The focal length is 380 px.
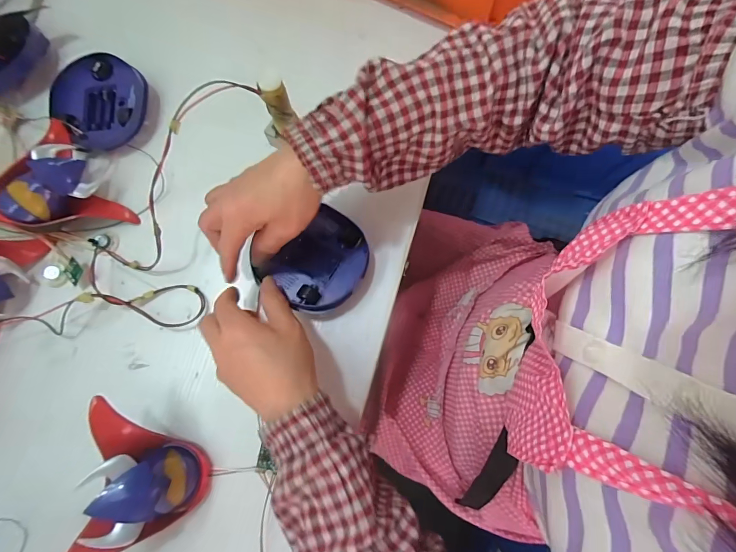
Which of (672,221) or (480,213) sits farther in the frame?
(480,213)

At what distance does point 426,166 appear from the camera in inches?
12.69

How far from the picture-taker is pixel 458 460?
1.419 ft

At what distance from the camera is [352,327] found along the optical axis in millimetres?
392

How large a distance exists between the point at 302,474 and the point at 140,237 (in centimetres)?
30.6

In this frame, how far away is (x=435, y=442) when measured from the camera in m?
0.476

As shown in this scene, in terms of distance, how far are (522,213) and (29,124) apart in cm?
79.3

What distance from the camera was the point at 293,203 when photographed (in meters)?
0.279

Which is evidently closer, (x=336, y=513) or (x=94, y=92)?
(x=336, y=513)

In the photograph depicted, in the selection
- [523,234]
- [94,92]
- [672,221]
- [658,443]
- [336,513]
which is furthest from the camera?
[523,234]

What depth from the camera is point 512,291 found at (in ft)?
1.300

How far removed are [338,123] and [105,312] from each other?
304mm

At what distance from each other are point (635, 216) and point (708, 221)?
4.1cm

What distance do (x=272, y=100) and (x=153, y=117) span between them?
0.191 metres

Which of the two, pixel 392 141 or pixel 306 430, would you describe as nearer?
pixel 306 430

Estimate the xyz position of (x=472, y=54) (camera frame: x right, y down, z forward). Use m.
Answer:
(0.075, -0.159, 0.272)

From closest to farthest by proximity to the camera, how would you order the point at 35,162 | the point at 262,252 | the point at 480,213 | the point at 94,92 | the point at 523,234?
1. the point at 262,252
2. the point at 35,162
3. the point at 94,92
4. the point at 523,234
5. the point at 480,213

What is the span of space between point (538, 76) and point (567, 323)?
17.4 centimetres

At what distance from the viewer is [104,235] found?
1.299 ft

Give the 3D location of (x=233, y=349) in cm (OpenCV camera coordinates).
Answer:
(-9.7, 5.4, 27.4)

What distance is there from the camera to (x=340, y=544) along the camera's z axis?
9.34 inches

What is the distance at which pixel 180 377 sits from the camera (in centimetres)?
36.8

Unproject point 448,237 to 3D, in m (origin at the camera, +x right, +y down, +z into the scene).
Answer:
(0.125, -0.059, 0.587)
